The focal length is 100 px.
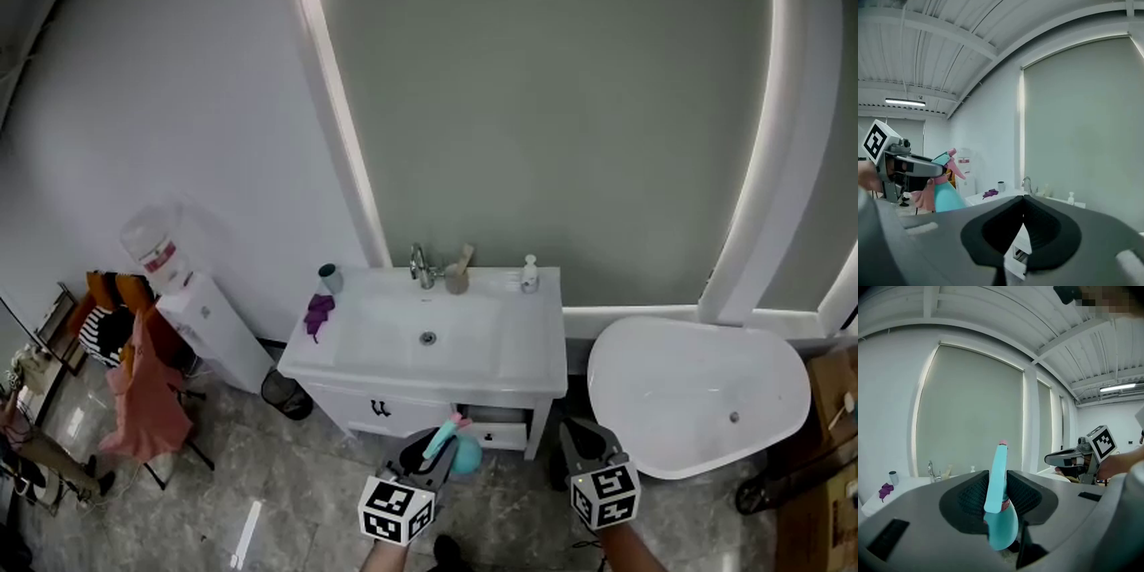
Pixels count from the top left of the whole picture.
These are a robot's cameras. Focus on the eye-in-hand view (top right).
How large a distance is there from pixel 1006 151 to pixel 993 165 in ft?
1.152

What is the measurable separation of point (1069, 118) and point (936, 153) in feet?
16.002

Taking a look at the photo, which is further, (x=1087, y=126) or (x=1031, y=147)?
(x=1031, y=147)

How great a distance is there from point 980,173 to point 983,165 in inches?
8.80

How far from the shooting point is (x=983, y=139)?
5.671 feet

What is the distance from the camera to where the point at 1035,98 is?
1079mm

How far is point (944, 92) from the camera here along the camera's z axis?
2577 millimetres

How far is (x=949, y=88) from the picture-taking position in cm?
246.0

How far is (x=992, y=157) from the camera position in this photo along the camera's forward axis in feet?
4.815

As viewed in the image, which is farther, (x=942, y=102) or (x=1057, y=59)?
(x=942, y=102)

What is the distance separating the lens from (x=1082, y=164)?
64.8cm

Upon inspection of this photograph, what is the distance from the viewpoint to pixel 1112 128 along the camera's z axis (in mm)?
469

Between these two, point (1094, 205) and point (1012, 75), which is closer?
point (1094, 205)

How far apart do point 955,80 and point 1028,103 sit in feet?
6.615

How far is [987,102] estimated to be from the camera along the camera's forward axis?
1726mm

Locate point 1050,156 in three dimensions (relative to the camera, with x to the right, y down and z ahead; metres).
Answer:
(0.498, 0.138, 0.894)

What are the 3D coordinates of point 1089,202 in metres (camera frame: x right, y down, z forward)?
(0.749, 0.536, 0.549)
